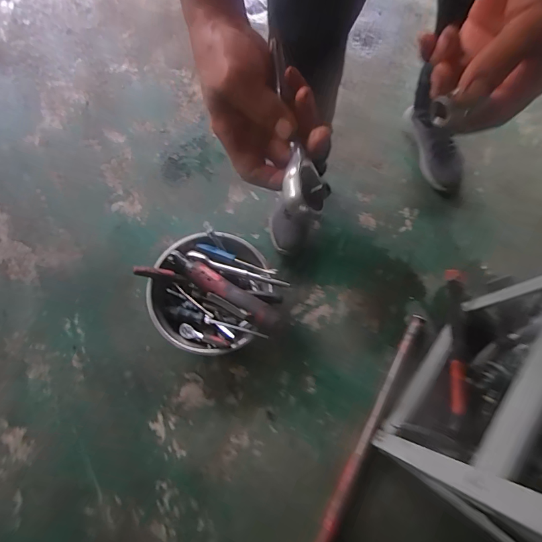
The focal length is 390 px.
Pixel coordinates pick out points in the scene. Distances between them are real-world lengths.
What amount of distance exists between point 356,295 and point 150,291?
48.1cm

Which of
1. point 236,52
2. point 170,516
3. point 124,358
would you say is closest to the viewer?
point 236,52

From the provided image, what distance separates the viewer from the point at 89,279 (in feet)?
2.991

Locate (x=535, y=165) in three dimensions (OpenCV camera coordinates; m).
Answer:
(0.748, -0.297, 1.091)

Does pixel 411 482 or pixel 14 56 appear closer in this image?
pixel 411 482

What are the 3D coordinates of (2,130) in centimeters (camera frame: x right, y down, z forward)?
(-71.8, -37.7, 103.3)

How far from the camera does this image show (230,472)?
31.10 inches

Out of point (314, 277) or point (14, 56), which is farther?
point (14, 56)

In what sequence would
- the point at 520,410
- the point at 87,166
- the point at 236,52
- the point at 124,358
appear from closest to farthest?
the point at 236,52 → the point at 520,410 → the point at 124,358 → the point at 87,166

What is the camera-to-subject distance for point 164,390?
0.853 m

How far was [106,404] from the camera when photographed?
82.9 centimetres

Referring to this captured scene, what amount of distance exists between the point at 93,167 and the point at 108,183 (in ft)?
0.213

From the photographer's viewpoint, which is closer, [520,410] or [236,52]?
[236,52]

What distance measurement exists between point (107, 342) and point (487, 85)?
85.7 cm

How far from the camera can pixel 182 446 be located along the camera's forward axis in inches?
31.83

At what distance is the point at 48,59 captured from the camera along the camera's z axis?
43.99 inches

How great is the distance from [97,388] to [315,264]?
1.883ft

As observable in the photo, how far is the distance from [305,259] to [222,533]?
0.611 m

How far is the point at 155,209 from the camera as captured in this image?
0.993 meters

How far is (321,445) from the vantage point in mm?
818

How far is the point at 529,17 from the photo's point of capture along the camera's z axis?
216mm

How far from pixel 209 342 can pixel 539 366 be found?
58.3 cm

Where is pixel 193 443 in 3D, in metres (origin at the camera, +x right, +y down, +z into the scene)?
(-0.163, 0.365, 0.816)
